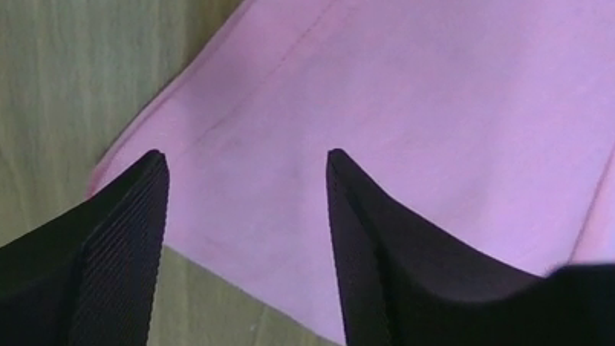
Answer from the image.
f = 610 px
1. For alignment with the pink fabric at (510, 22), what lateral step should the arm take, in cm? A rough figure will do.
8 cm right
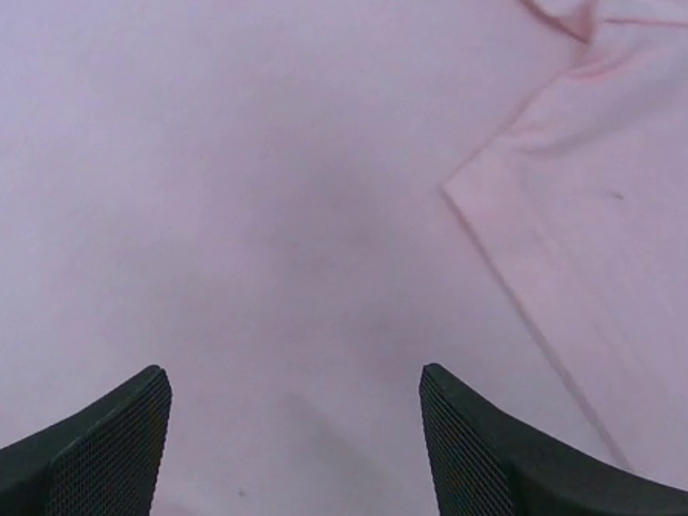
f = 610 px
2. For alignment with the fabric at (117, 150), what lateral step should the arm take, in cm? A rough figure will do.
7 cm left
